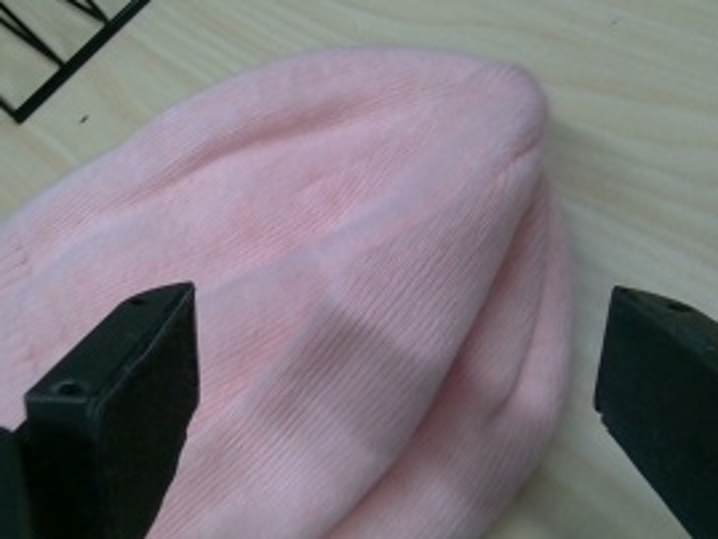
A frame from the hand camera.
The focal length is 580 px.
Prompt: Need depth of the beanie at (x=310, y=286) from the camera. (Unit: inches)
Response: 6.0 inches

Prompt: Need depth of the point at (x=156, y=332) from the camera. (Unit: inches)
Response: 3.1 inches

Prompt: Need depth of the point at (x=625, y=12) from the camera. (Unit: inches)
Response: 8.2 inches

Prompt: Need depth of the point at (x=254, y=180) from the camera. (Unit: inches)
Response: 7.2 inches

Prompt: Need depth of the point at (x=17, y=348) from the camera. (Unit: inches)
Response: 6.9 inches

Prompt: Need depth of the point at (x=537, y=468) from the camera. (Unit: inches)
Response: 6.0 inches

